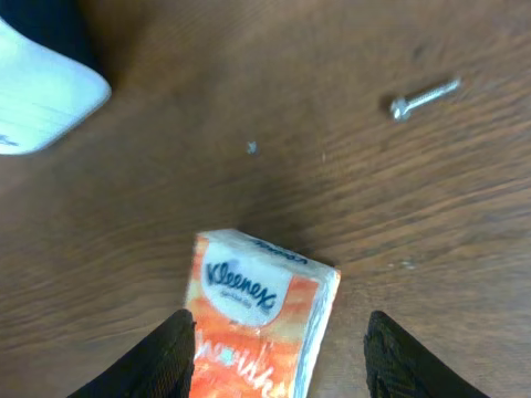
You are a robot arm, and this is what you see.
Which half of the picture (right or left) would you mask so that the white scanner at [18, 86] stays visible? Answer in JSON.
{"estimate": "right"}
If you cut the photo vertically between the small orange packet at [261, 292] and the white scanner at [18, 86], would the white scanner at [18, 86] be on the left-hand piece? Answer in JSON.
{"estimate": "yes"}
